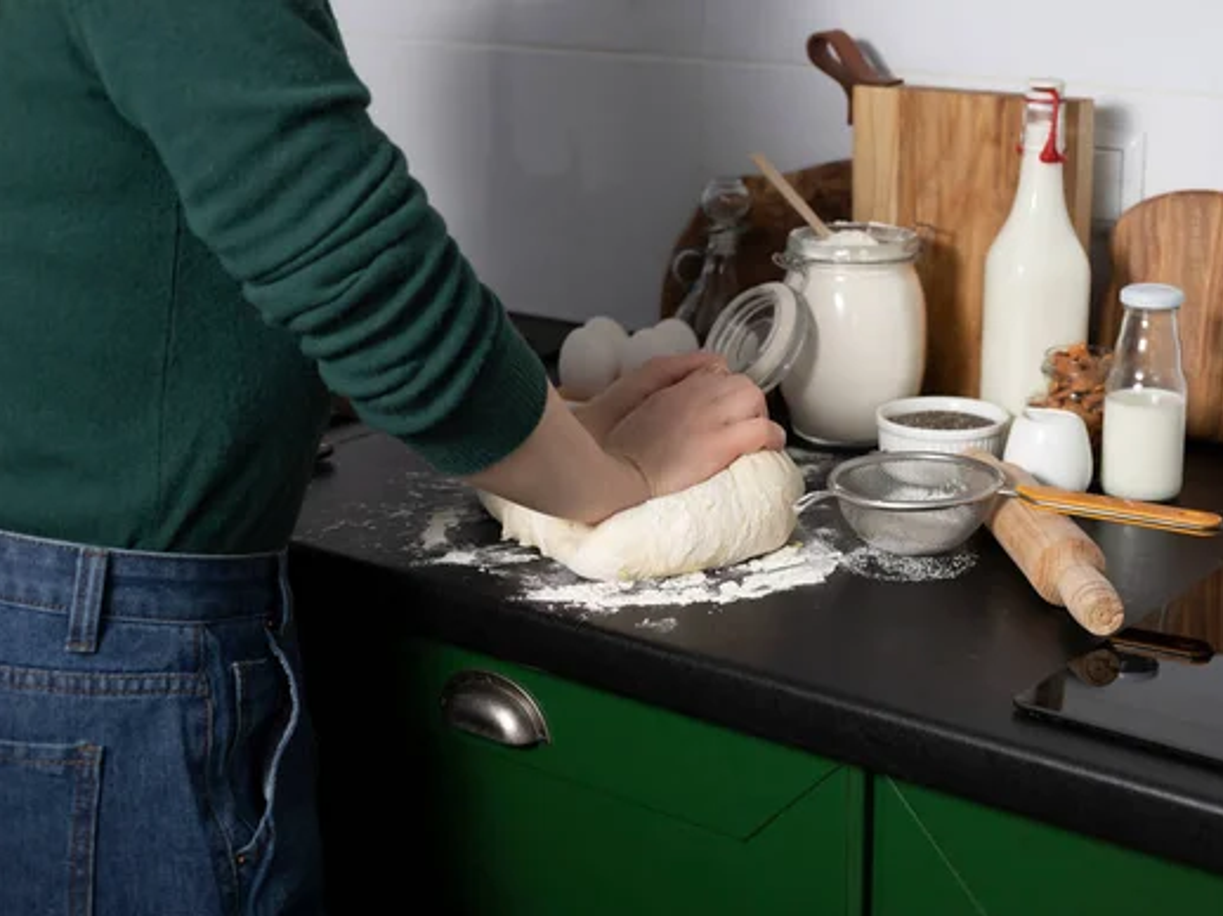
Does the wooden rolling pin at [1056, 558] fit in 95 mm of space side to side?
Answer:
yep
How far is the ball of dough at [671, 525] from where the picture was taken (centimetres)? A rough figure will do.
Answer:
approximately 200 cm
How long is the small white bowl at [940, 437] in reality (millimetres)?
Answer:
approximately 100 mm
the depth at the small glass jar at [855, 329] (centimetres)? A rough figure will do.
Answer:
approximately 226 cm
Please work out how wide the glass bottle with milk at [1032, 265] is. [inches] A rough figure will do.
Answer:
approximately 3 in
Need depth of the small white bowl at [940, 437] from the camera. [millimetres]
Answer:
approximately 2174 mm
